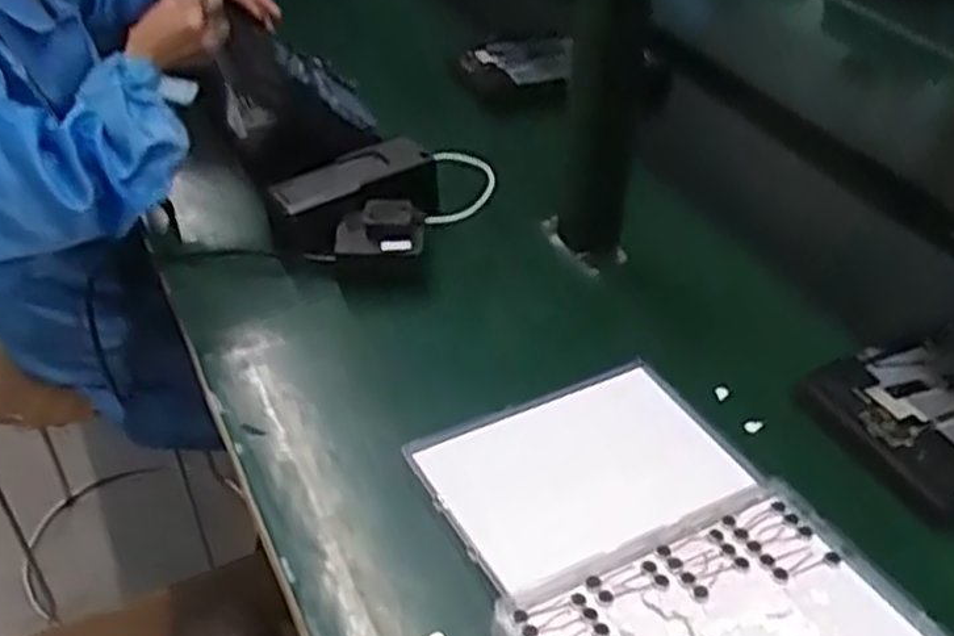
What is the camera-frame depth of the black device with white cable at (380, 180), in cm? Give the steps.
Opposite edges: (277, 241), (494, 169)
Actual size across the view ≈ 21.2 cm
Size in pixels = √((494 − 277)² + (241 − 169)²) = 229 px
Focal length ≈ 940 px
Depth = focal length × actual size ÷ size in pixels = 940 × 21.2 ÷ 229 = 87.0 cm
